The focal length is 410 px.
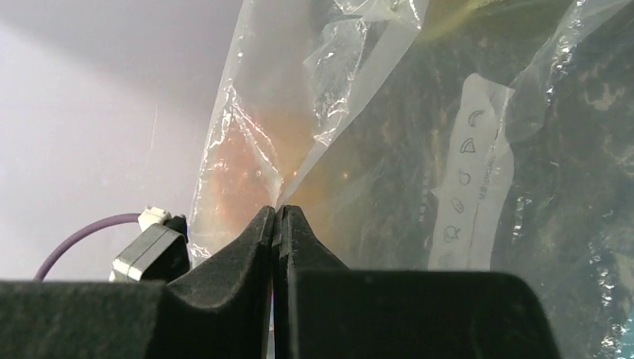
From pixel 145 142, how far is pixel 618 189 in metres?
0.714

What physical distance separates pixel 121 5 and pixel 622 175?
0.822 meters

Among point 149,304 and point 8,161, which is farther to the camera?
point 8,161

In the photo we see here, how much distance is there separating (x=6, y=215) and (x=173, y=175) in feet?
0.923

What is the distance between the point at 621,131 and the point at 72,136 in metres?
0.780

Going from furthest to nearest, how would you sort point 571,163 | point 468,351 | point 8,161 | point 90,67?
1. point 90,67
2. point 8,161
3. point 571,163
4. point 468,351

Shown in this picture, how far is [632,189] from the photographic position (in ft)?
1.038

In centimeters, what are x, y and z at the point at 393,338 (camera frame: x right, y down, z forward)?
(0.6, 1.2, 3.2)

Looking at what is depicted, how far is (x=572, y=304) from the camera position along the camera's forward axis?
33.7 cm

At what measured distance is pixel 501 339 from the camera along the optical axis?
0.032 metres

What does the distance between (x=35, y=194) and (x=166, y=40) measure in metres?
0.372

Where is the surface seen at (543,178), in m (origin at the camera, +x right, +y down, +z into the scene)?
(0.185, -0.001, 0.341)

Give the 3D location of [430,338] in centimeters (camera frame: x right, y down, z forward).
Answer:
(0.9, 1.2, 3.2)

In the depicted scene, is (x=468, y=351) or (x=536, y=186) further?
(x=536, y=186)

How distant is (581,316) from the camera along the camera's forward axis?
0.333 metres

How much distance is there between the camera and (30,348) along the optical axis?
0.097 feet

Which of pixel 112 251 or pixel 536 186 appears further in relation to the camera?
pixel 112 251

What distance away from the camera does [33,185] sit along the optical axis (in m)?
0.683

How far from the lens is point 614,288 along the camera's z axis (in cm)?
32.3

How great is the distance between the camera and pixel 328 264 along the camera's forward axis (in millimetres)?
88

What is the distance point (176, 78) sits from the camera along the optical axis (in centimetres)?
79.1

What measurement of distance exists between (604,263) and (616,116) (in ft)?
0.372

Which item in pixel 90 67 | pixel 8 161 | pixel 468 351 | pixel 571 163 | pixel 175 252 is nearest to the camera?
pixel 468 351
